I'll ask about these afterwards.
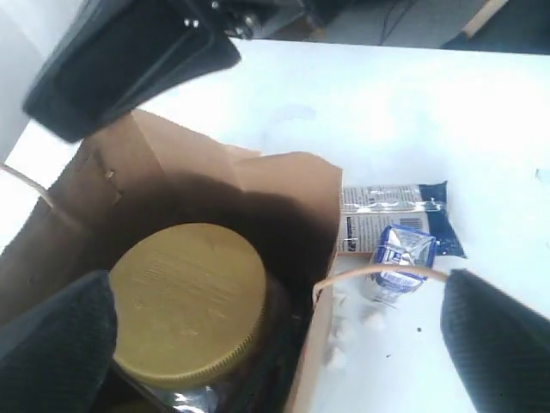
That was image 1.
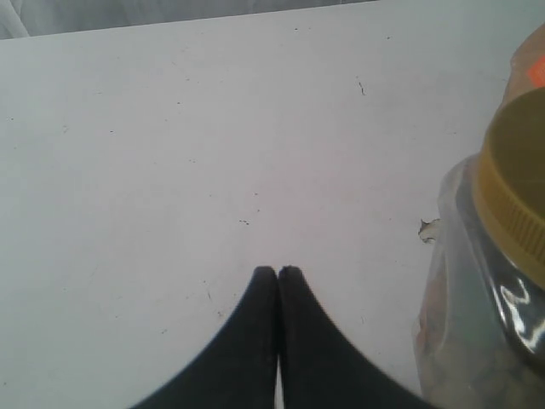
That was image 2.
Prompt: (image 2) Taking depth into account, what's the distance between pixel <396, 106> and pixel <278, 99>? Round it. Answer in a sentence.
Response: From pixel <396, 106> to pixel <278, 99> it is 12 centimetres.

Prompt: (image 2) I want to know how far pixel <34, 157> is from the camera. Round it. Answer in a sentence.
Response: Pixel <34, 157> has a depth from the camera of 41 centimetres.

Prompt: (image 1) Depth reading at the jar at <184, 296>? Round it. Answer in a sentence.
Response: The jar at <184, 296> appears at a camera distance of 23 centimetres.

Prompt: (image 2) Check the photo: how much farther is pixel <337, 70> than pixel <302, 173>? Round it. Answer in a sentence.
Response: Pixel <337, 70> sits deeper in the scene than pixel <302, 173>, by 12 centimetres.

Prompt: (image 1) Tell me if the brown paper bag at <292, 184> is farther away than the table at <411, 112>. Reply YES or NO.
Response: NO

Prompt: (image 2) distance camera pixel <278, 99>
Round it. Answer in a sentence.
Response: In camera coordinates, pixel <278, 99> has a depth of 45 centimetres.

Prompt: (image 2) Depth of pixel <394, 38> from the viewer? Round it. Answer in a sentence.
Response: Pixel <394, 38> lies at roughly 53 centimetres from the camera.

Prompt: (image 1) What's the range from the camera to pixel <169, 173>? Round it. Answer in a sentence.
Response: Pixel <169, 173> appears at a camera distance of 31 centimetres.

